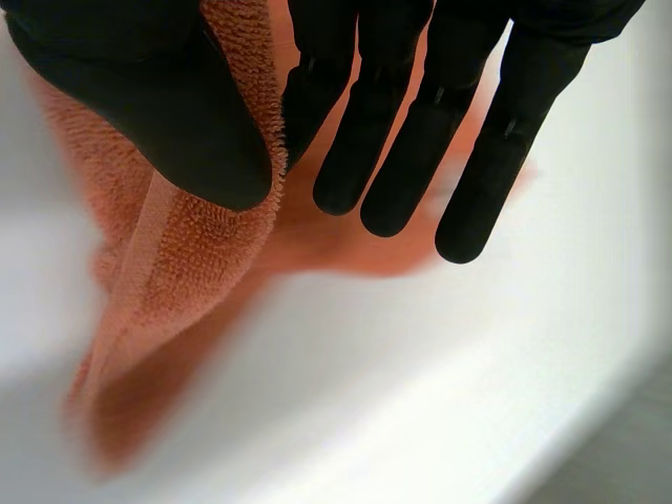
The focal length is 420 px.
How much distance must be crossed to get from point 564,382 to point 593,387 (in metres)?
0.116

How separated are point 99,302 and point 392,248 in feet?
0.616

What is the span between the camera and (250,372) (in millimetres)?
241

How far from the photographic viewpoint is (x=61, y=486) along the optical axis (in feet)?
0.635

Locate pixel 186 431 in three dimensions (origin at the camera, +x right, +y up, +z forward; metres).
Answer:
(-0.079, -0.098, 0.221)

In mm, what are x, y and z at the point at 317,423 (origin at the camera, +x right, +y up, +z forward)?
(-10, -115, 272)

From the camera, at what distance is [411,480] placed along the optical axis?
33.1 cm

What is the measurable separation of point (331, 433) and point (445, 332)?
0.129 metres

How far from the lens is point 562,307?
478mm

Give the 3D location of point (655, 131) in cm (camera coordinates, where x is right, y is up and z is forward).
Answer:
(41.0, 14.8, 52.0)

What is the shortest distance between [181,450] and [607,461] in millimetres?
776

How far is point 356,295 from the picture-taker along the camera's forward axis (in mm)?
287

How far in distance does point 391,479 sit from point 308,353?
13.7 centimetres

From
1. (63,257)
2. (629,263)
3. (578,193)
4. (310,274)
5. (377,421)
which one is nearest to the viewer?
(63,257)

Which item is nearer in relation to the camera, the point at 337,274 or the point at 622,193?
the point at 337,274

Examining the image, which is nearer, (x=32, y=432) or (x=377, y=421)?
(x=32, y=432)

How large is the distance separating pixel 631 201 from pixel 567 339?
226 mm

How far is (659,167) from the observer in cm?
53.8

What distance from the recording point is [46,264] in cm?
17.7

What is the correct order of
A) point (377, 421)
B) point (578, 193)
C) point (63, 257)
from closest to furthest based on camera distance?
1. point (63, 257)
2. point (377, 421)
3. point (578, 193)

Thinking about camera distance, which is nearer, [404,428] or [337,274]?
[337,274]

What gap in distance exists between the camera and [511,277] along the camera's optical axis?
15.99 inches

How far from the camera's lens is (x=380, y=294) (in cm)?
30.0
